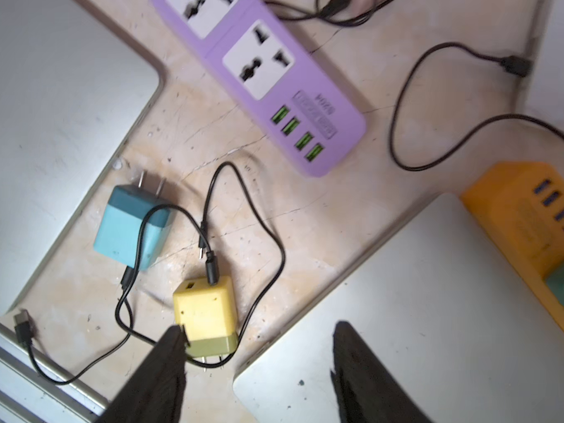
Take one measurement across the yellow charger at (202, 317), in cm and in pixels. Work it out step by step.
Real size ≈ 4.2 cm
Edges: (175, 321), (237, 313)
Apparent size = √((237 − 175)² + (321 − 313)²) = 63 px
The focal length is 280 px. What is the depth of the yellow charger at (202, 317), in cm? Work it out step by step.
Depth = focal length × real size / apparent size = 280 × 4.2 / 63 = 18.7 cm
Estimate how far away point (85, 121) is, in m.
0.20
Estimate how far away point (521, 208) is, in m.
0.18
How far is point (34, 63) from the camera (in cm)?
19.3
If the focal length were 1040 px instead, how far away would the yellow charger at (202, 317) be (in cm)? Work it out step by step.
Depth = focal length × real size / apparent size = 1040 × 4.2 / 63 = 69.3 cm
